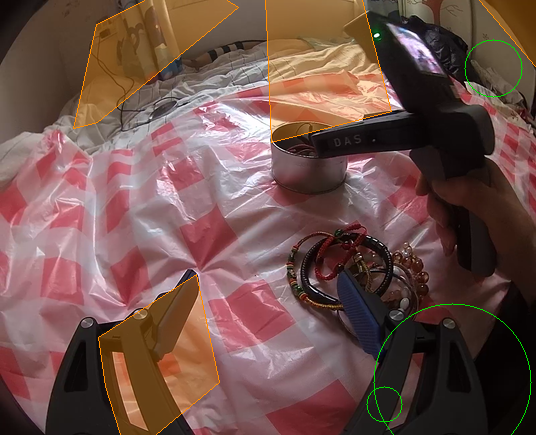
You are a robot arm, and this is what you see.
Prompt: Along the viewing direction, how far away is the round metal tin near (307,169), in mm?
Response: Around 212 mm.

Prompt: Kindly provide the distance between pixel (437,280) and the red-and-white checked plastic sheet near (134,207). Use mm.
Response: About 353 mm, straight-line.

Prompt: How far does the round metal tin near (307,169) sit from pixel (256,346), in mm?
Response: ~174 mm

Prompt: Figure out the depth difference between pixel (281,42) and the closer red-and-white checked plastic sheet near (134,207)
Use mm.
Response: Pixel (281,42) is 535 mm farther back.

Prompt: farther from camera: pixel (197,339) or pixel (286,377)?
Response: That's pixel (197,339).

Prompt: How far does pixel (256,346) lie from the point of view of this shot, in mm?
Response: Roughly 129 mm.

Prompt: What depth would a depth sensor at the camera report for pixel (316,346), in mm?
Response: It's 125 mm away.

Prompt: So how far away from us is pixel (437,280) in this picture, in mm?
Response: Its depth is about 137 mm.

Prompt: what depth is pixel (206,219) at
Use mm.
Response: 231 mm from the camera.

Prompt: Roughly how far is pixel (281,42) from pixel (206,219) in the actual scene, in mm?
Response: That's roughly 1051 mm.

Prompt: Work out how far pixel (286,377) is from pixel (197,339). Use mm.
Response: roughly 73 mm

